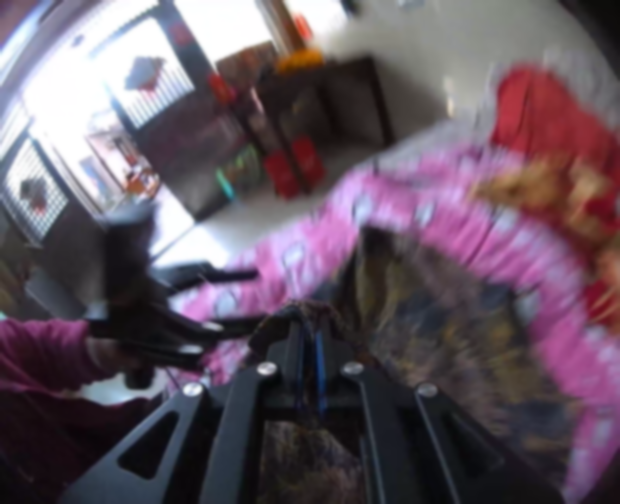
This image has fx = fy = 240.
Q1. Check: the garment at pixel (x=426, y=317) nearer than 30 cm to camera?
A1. yep

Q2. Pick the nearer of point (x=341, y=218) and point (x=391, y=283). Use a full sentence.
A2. Of point (x=391, y=283) and point (x=341, y=218), the one nearer the lens is point (x=391, y=283).

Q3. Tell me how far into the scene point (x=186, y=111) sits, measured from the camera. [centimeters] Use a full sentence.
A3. In this image, the depth of point (x=186, y=111) is roughly 153 cm.

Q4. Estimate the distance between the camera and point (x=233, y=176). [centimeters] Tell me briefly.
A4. The camera's distance to point (x=233, y=176) comes out to 195 cm.

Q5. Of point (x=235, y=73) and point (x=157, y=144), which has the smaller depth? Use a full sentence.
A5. Between point (x=235, y=73) and point (x=157, y=144), the one more in the foreground is point (x=235, y=73).

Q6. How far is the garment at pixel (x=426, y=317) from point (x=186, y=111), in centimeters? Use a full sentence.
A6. The distance of the garment at pixel (x=426, y=317) from point (x=186, y=111) is about 220 cm.

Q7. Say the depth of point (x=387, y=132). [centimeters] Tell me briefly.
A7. Point (x=387, y=132) appears at a camera distance of 155 cm.

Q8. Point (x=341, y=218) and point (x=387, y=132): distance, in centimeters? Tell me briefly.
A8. Point (x=341, y=218) and point (x=387, y=132) are 154 cm apart.

